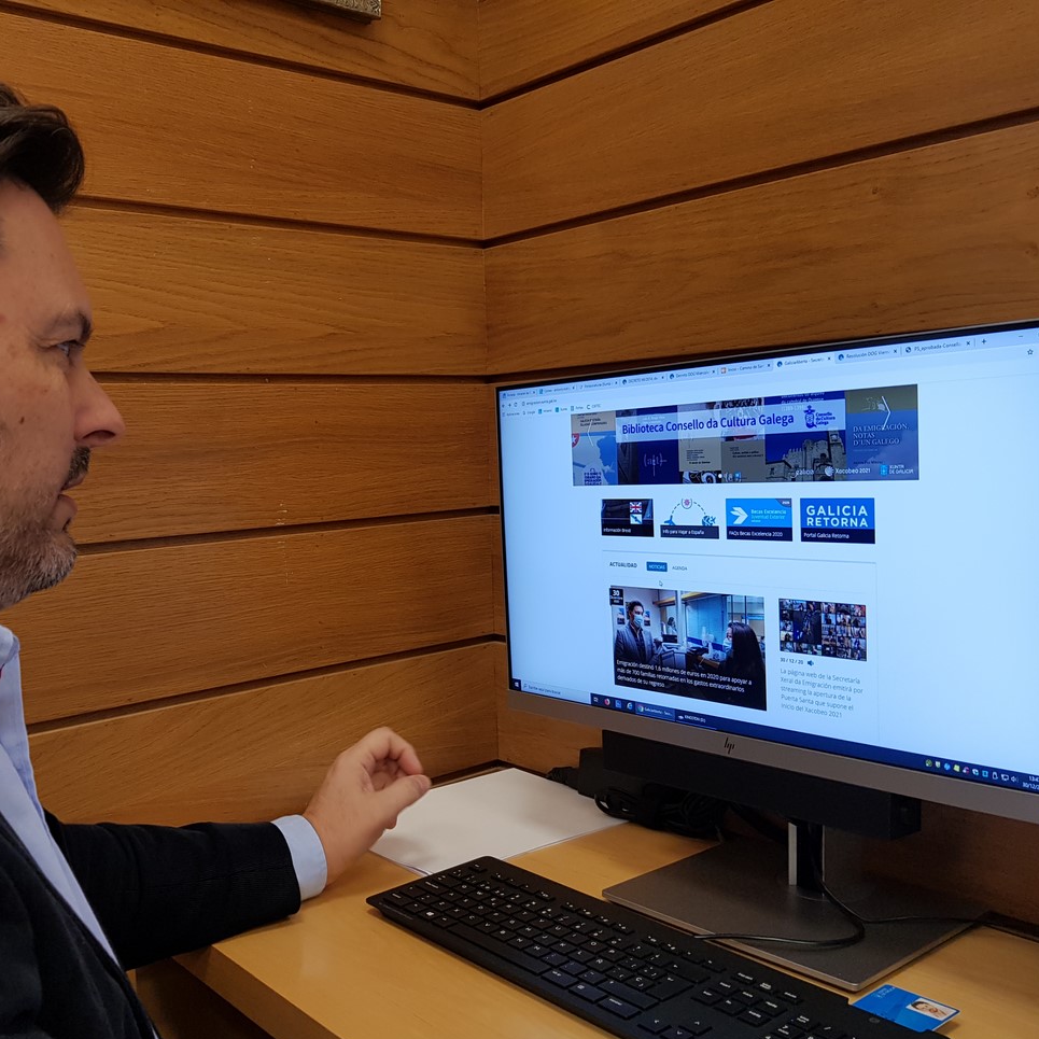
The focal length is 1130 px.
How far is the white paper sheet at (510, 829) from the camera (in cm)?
124.4
